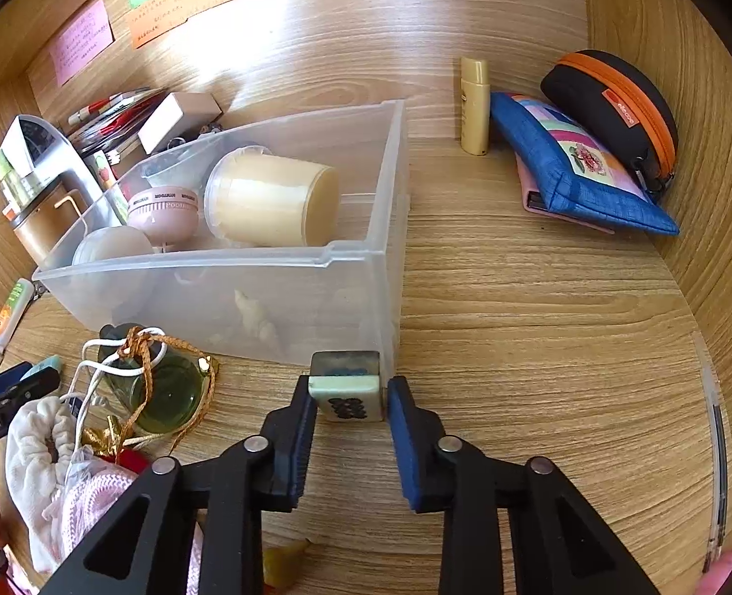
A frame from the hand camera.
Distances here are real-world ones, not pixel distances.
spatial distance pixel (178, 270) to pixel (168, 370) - 50 mm
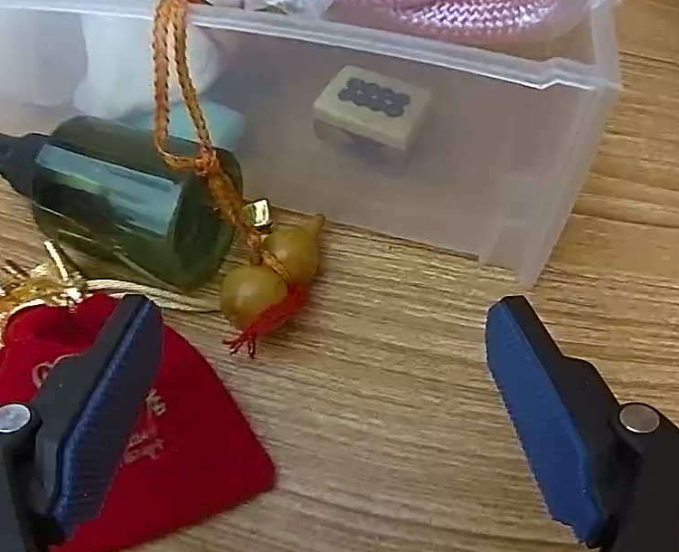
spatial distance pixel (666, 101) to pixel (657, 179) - 49 mm
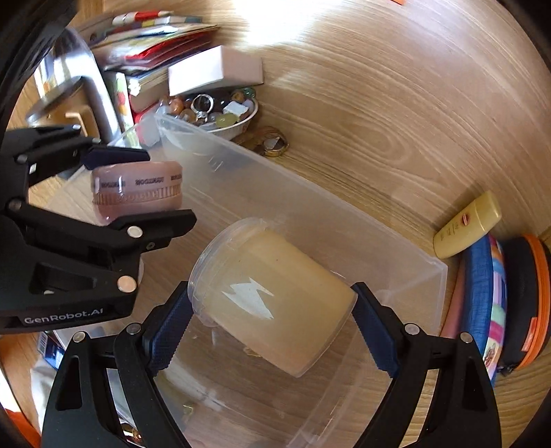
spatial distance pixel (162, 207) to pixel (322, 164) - 198 mm
